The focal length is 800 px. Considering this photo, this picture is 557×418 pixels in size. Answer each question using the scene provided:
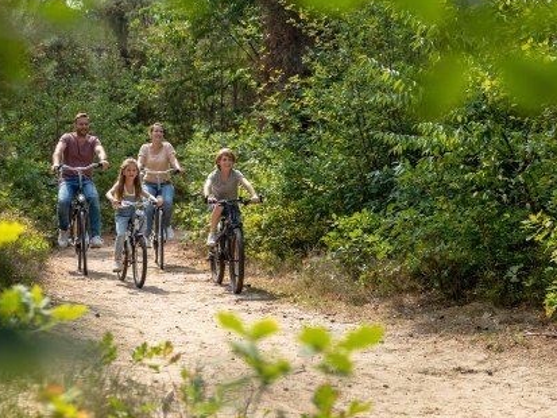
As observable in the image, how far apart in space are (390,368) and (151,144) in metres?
6.48

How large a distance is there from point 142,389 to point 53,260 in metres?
9.47

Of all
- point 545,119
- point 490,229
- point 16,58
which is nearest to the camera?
point 16,58

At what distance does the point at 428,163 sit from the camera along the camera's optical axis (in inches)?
350

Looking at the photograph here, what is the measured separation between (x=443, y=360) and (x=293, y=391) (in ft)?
5.78

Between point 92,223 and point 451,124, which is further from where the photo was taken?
point 92,223

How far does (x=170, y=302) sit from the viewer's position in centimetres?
893

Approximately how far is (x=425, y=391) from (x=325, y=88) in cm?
752

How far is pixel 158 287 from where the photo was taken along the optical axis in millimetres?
10233

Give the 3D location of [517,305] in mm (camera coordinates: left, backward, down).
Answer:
(-2367, -8187, 959)

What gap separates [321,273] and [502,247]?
7.52 ft

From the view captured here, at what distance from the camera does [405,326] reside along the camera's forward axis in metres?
7.85

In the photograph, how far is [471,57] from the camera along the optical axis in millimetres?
1444

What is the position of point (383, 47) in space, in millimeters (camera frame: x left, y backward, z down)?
(-1471, -11414, -2266)

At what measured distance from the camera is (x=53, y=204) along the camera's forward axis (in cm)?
1747

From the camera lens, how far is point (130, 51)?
99.7 feet

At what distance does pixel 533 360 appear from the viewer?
647 centimetres

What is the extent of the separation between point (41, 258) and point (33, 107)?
9.64 meters

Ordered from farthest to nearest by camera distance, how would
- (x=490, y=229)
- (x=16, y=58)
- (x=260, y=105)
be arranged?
(x=260, y=105) > (x=490, y=229) > (x=16, y=58)

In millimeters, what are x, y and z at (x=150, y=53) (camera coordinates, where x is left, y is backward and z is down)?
(3941, -24464, -4792)

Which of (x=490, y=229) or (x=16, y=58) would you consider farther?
(x=490, y=229)

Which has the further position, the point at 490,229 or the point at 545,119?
the point at 490,229

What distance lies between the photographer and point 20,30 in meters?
1.37
